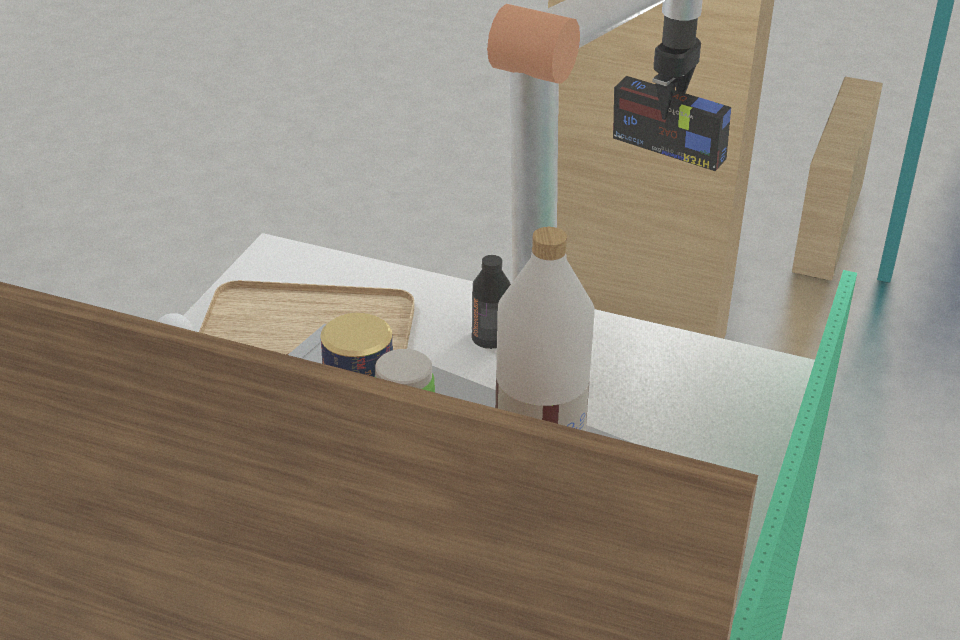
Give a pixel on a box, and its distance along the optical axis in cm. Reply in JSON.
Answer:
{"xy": [681, 128], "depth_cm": 209.3}

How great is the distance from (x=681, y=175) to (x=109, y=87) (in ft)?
7.383

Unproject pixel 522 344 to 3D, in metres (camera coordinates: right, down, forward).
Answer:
(0.038, 0.022, 1.250)

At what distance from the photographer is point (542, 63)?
1534 mm

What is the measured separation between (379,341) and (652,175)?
5.886ft

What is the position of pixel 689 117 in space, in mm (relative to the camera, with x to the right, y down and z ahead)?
(309, -299, 2073)

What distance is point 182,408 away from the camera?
4.082 ft

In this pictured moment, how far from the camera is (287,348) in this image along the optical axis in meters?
2.090

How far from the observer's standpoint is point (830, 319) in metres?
1.904

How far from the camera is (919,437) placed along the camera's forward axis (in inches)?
126.31

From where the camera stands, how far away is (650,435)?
6.382 feet

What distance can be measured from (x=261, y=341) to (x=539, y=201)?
2.000 ft

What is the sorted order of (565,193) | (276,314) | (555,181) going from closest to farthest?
(555,181) < (276,314) < (565,193)

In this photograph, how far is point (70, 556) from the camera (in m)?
1.435

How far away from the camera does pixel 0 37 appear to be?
4.860m

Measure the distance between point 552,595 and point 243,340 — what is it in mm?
1014

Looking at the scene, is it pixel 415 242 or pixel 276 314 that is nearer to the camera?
pixel 276 314

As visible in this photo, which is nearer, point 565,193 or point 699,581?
point 699,581
